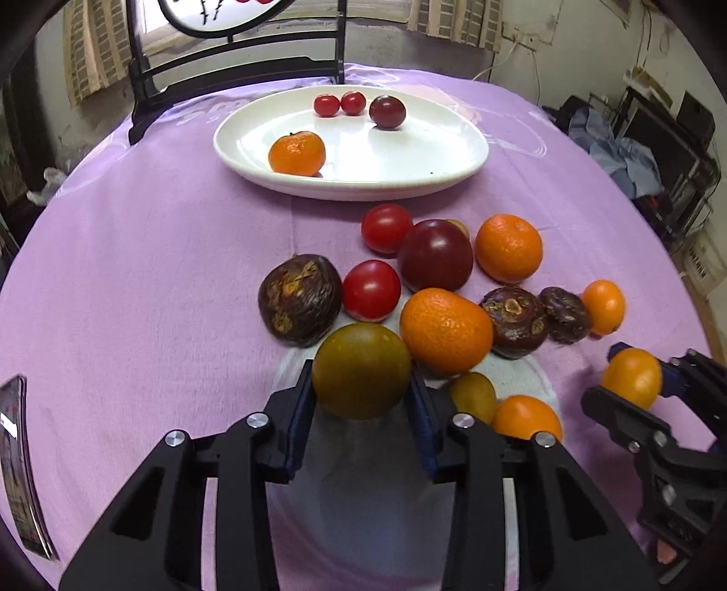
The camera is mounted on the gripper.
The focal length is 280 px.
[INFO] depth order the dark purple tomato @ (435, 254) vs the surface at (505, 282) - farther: surface at (505, 282)
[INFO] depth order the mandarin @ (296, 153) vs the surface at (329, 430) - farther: mandarin @ (296, 153)
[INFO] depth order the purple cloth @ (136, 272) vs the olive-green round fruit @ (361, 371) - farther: purple cloth
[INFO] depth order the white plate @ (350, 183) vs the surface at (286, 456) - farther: white plate @ (350, 183)
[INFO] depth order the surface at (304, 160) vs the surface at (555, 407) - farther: surface at (304, 160)
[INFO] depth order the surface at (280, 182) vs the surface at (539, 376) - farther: surface at (280, 182)
